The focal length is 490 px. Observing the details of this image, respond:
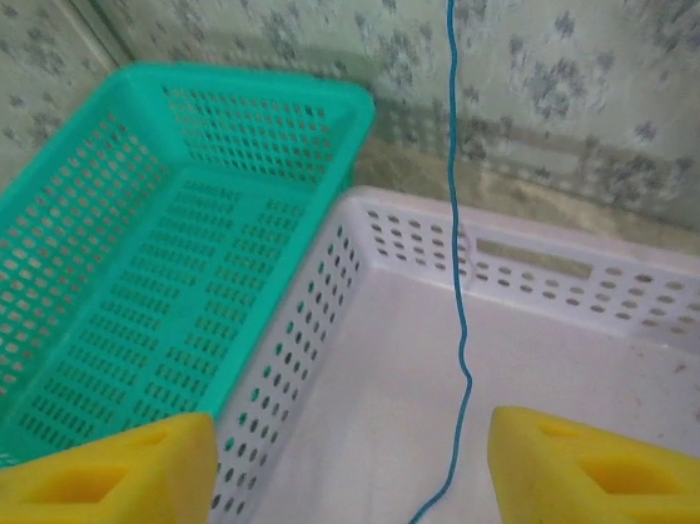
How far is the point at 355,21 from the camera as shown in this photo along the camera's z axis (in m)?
0.35

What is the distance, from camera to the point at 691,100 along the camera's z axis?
0.886 ft

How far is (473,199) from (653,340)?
164mm

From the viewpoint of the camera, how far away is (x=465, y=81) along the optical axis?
346 millimetres

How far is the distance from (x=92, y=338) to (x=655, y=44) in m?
0.45

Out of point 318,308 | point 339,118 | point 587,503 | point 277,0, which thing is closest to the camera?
point 587,503

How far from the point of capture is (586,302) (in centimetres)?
31.2

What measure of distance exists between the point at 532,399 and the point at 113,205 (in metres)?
0.38

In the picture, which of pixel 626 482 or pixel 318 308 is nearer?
pixel 626 482

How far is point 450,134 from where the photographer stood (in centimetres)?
40.1

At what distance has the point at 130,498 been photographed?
0.207 ft

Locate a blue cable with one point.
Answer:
(453, 198)

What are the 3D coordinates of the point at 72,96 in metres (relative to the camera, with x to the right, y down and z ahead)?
(-0.318, -0.189, 0.548)

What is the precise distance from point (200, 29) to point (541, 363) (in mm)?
423

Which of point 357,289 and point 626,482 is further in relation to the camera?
point 357,289

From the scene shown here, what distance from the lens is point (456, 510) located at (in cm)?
28.8

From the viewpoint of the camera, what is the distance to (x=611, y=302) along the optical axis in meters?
0.30

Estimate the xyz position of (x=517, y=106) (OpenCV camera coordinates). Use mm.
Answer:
(118, -109, 340)
